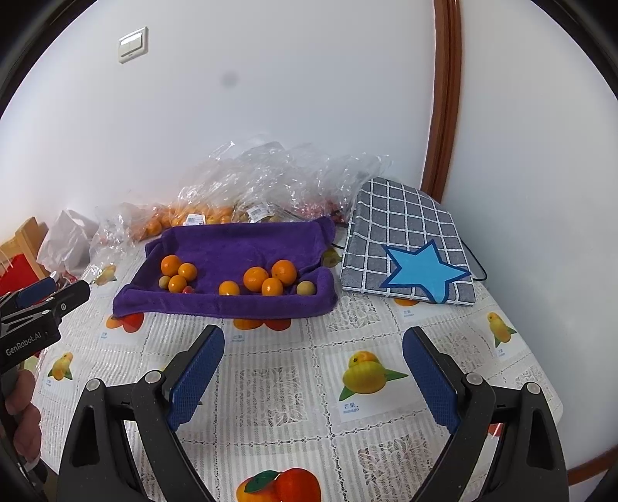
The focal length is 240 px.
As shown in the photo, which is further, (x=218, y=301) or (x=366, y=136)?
(x=366, y=136)

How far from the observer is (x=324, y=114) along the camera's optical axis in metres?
0.503

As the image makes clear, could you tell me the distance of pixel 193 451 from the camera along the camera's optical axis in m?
0.170

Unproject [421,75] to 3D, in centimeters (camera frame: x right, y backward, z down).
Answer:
(28.9, -43.7, -49.7)

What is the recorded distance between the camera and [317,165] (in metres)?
0.444

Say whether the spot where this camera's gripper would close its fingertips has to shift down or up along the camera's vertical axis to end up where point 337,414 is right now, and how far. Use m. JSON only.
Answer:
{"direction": "down", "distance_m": 0.126}

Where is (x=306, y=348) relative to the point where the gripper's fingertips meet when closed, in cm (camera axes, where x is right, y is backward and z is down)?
(-0.8, -16.1, 7.2)

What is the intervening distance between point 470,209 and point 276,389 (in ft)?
1.925

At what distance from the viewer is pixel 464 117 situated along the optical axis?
43.6 centimetres

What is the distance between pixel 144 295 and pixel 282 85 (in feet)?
1.726

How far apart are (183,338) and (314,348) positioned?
185mm

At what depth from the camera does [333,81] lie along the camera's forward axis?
0.451 metres

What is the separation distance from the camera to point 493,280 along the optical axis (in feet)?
1.445

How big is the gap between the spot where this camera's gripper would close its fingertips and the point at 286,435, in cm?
16.0

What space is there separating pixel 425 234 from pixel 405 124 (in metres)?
0.331

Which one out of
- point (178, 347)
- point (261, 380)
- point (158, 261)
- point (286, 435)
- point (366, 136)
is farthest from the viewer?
point (366, 136)

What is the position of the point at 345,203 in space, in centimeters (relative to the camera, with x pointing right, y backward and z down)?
(6.7, -46.6, -11.9)

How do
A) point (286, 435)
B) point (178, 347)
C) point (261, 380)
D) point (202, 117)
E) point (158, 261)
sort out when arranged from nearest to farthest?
point (286, 435)
point (261, 380)
point (178, 347)
point (158, 261)
point (202, 117)

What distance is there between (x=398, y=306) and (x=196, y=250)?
39.8 centimetres

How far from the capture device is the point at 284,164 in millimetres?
506

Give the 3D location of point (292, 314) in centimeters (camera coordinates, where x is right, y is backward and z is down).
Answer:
(-2.6, -32.2, 7.2)

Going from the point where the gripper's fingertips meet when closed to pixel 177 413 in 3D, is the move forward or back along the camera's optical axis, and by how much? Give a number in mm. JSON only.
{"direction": "back", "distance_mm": 69}

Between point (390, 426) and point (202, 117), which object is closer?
point (390, 426)

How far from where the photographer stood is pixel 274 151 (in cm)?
52.6

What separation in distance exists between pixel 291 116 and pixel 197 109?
0.779 ft

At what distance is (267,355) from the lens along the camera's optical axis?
27.9 cm
